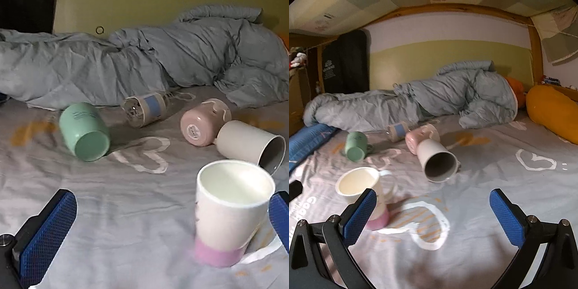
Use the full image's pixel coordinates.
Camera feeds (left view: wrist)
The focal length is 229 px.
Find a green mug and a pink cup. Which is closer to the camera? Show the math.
Green mug: at (85, 132), depth ~ 38.0 cm
Pink cup: at (202, 120), depth ~ 45.2 cm
Compare the depths: 38.0 < 45.2
Closer: green mug
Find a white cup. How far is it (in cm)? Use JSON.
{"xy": [249, 142], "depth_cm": 36.8}
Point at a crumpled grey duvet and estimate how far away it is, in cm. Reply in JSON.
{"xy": [116, 60], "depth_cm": 68.0}
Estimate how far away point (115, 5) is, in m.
0.959
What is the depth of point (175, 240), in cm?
25.3
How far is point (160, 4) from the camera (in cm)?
100.0
